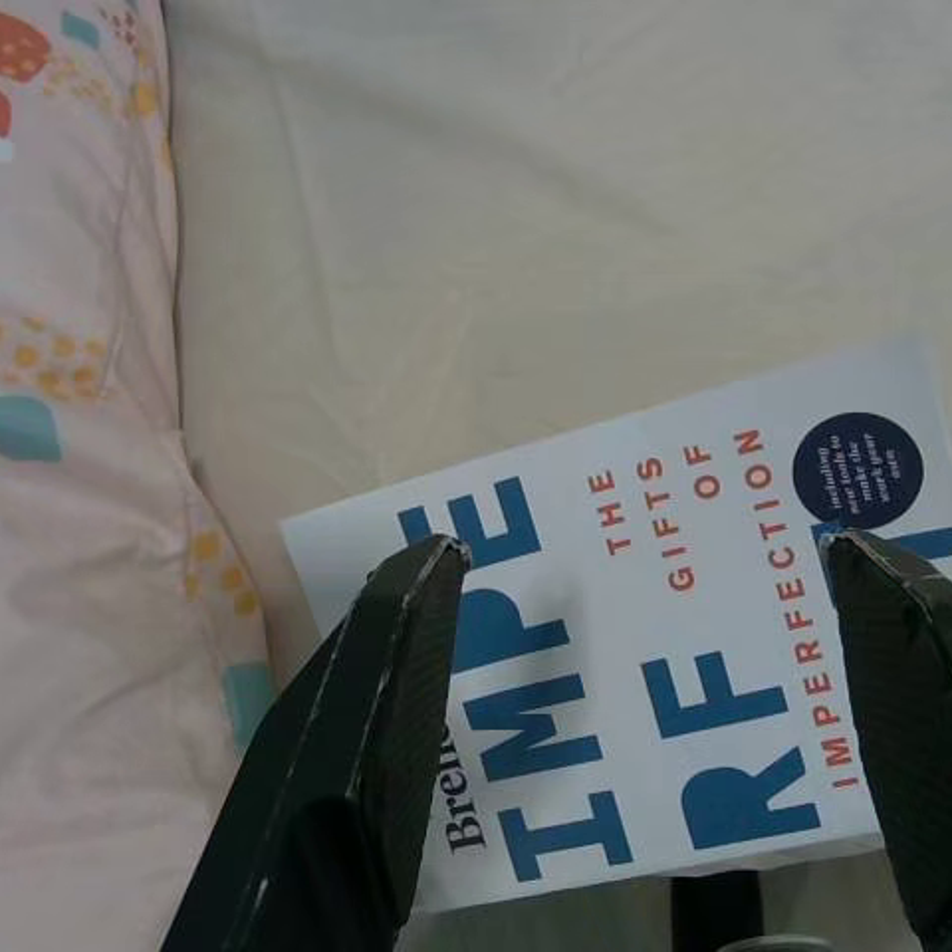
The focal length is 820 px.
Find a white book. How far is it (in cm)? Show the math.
Position in the image: (675, 657)
Endpoints: (598, 424), (723, 863)
Size in the image = sqrt((723 - 598)**2 + (863 - 424)**2) = 456 px
Physical size ~ 14.1 cm
Depth = focal length * physical size / size in the image = 820 * 14.1 / 456 = 25.4 cm
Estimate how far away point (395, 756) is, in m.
0.08
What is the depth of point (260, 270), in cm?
34.8
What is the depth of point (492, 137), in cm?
34.1
